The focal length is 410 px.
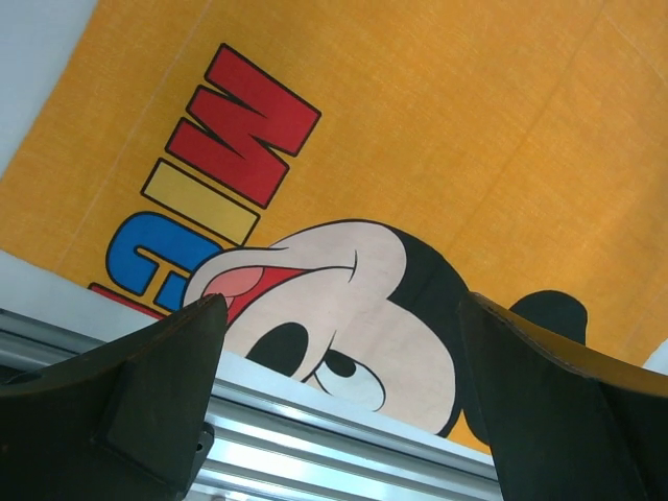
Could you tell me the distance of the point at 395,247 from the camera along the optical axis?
1.027 feet

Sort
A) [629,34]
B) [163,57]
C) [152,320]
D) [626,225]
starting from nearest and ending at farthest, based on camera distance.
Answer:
[163,57], [152,320], [629,34], [626,225]

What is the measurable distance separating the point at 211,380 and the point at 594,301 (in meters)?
0.376

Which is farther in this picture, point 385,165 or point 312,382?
point 312,382

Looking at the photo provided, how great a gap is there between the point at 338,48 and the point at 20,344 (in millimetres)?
286

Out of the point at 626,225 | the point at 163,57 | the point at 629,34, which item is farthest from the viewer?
the point at 626,225

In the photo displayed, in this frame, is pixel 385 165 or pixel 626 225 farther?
pixel 626 225

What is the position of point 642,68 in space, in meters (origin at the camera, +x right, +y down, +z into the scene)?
(0.246, -0.148, 0.327)

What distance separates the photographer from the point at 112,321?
0.277 metres

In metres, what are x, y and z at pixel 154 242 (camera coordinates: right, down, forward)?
(-0.122, -0.006, 0.269)

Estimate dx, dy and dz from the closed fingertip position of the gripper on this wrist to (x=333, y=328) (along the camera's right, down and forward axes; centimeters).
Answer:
(-0.6, 4.1, 17.0)

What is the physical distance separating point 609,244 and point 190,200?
35.8cm

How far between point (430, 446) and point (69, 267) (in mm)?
339

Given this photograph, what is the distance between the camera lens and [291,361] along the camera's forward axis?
1.046ft

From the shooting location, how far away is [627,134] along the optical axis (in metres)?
0.340

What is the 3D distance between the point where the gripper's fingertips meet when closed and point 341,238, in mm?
155

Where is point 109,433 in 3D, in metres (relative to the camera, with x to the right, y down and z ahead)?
(-0.044, 0.035, 0.076)

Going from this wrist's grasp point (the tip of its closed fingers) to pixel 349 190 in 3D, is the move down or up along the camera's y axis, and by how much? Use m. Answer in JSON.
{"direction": "up", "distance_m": 0.063}

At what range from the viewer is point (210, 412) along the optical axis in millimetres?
315

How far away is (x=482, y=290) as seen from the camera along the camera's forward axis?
34.5 centimetres

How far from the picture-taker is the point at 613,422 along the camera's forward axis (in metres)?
0.064

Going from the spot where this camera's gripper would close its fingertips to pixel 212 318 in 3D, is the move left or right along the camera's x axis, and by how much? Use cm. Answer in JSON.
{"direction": "left", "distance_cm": 4.3}

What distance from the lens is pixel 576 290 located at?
1.218 feet

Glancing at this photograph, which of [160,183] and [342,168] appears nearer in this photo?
[160,183]

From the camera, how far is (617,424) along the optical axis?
6.4 centimetres

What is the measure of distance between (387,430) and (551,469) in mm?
304

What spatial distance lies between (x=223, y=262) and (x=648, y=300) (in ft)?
1.329
